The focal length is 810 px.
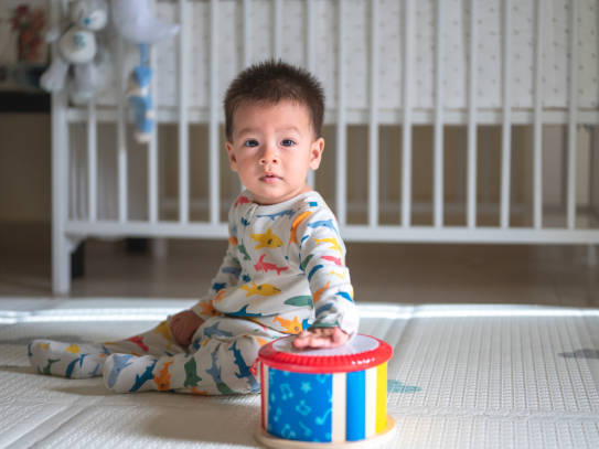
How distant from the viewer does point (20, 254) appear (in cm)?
251

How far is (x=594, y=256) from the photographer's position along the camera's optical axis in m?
2.28

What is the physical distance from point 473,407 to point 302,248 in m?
0.28

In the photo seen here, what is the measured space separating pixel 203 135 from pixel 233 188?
0.36 meters

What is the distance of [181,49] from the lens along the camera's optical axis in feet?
5.92

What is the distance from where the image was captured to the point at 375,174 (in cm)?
178

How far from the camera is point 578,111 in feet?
5.59

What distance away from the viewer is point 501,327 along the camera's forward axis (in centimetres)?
142

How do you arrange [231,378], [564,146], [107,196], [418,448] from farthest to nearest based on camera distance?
[564,146] > [107,196] > [231,378] > [418,448]

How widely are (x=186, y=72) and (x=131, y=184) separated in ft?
1.90

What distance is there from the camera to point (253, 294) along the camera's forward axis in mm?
1065

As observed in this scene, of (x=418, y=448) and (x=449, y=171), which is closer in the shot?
(x=418, y=448)

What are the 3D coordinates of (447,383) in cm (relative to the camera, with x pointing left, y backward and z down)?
(-19, -106, 21)

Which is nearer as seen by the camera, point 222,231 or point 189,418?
point 189,418

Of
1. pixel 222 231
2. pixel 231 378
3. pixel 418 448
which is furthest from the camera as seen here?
pixel 222 231

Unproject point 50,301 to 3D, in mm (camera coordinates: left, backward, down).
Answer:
(517, -1672, 160)

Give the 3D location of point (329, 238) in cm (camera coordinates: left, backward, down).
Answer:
(-4, -96, 2)

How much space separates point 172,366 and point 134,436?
0.17 metres

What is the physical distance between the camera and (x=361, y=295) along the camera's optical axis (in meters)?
1.84

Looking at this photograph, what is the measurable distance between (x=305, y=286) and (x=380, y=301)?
2.47 feet

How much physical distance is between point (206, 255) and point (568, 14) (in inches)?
50.9

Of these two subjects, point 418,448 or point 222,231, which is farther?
point 222,231

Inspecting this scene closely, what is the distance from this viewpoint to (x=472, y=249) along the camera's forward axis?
258 centimetres
